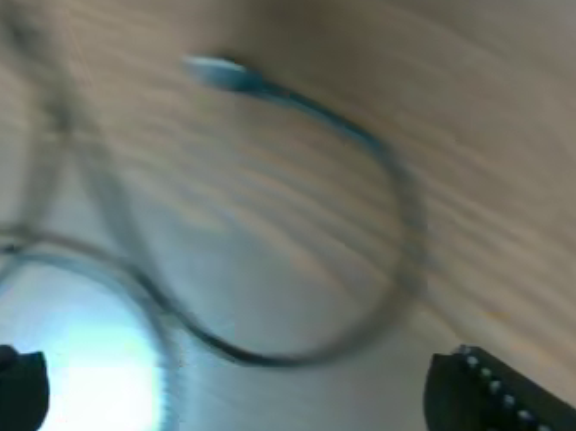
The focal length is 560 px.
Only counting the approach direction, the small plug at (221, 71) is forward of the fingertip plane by 203 mm.
